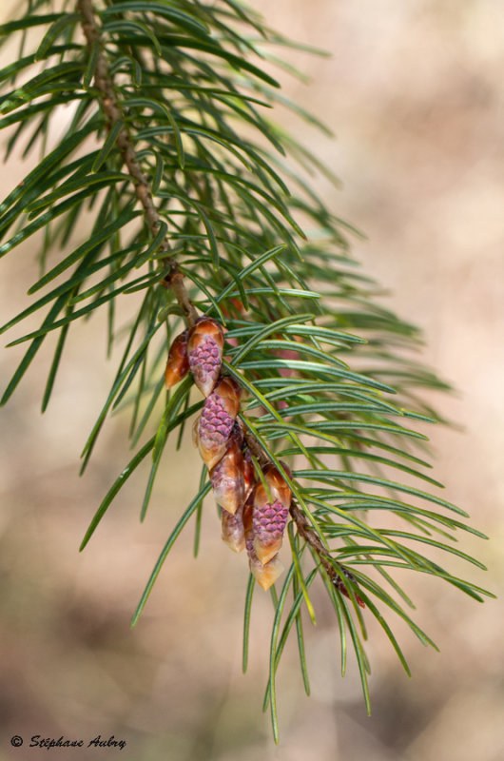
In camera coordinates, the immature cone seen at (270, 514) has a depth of 11.9 cm.
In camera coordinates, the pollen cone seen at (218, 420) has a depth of 12.1 cm.
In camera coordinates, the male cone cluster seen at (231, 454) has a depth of 12.2 cm.
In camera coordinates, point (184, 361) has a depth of 12.5 cm.
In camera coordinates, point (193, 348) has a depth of 12.3 cm.
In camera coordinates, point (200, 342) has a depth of 12.3 cm.
